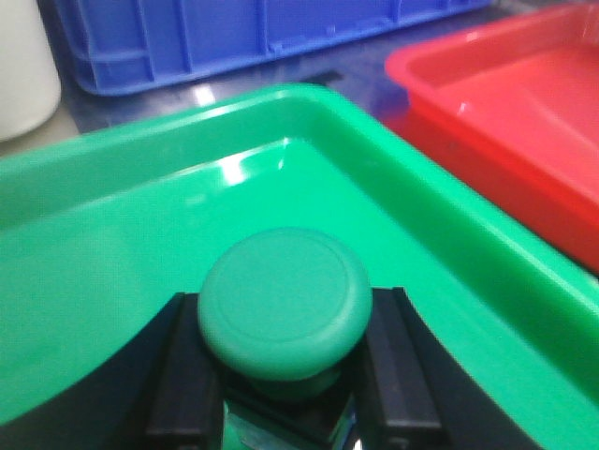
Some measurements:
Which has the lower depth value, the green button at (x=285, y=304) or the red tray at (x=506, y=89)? the green button
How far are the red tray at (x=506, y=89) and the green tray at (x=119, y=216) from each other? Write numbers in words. eleven inches
